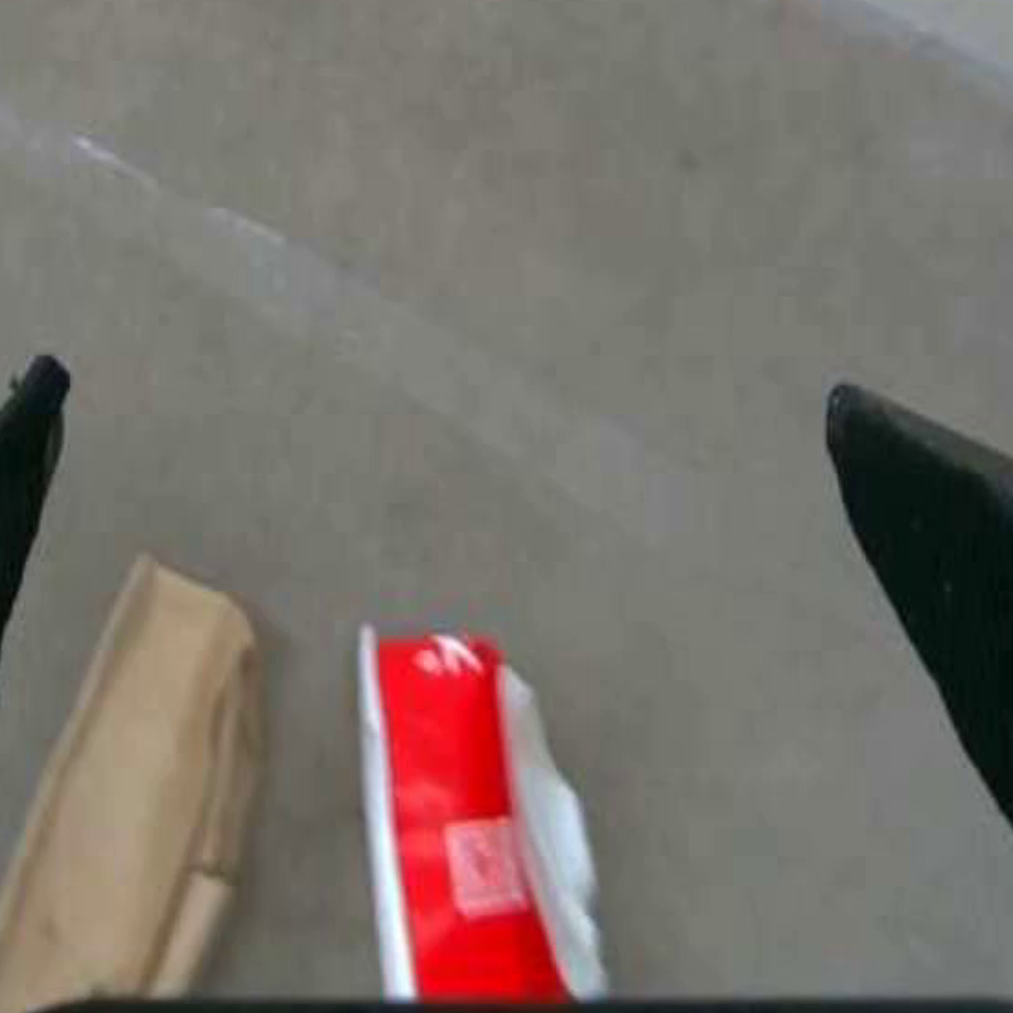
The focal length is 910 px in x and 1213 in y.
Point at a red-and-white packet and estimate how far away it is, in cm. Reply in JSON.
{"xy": [481, 859], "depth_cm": 38.8}
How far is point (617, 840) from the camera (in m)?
0.424
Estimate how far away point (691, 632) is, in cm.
47.9
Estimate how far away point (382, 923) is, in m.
0.384
